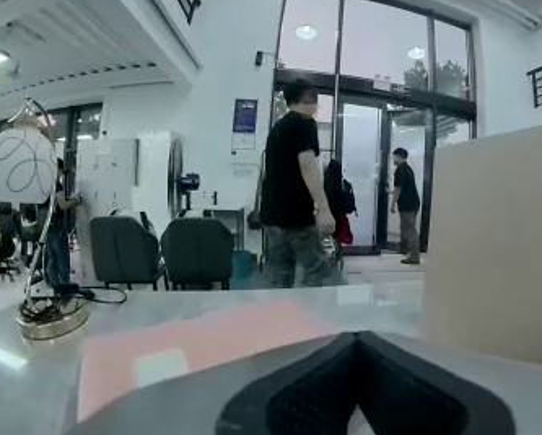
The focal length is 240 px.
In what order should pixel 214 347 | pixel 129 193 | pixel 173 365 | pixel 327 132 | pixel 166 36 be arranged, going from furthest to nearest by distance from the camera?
pixel 327 132 > pixel 129 193 > pixel 166 36 > pixel 214 347 > pixel 173 365

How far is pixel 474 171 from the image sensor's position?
0.681ft

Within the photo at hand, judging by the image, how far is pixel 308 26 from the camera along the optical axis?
10.572 ft

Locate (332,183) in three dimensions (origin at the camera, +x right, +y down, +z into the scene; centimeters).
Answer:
(73.8, -42.1, 292.1)

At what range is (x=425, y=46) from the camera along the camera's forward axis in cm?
310.5

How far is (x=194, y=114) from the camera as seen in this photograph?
3195mm

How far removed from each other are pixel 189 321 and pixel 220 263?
121.9 centimetres

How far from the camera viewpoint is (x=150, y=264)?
4.942 feet

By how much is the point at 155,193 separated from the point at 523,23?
6950 millimetres

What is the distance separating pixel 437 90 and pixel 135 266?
15.004 ft

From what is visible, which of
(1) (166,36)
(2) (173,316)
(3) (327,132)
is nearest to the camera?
(2) (173,316)

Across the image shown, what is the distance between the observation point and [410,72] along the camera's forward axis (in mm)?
3180

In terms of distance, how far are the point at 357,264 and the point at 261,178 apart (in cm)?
170.7

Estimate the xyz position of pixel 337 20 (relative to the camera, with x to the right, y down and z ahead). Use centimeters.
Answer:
(84.6, -313.1, 317.1)

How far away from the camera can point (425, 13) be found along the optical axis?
9.869 ft

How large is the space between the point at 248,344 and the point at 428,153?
407.4 centimetres

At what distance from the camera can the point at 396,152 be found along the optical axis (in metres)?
3.152

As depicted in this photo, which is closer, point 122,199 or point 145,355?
point 145,355

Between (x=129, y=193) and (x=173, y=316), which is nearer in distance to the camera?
(x=173, y=316)

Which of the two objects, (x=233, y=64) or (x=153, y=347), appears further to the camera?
(x=233, y=64)

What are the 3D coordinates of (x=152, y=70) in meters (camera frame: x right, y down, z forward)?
(-1.701, -1.909, 3.086)

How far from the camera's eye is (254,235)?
10.703 feet

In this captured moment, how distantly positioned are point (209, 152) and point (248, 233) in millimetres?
1155
